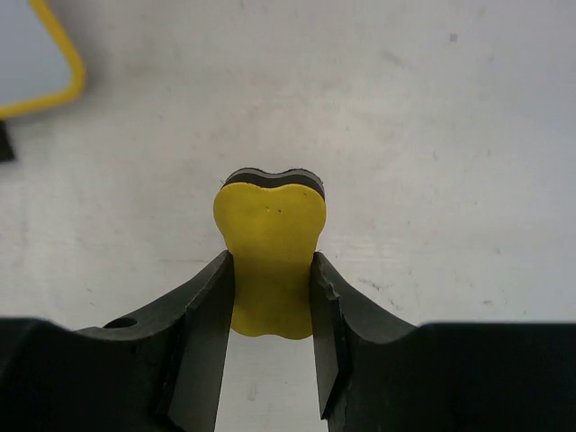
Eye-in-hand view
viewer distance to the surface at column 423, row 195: 9.0 in
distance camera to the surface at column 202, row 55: 8.3 in
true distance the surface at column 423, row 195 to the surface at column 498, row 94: 3.0 in
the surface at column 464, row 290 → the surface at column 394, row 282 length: 2.0 in
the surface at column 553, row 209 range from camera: 9.2 in
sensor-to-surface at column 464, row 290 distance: 9.6 in
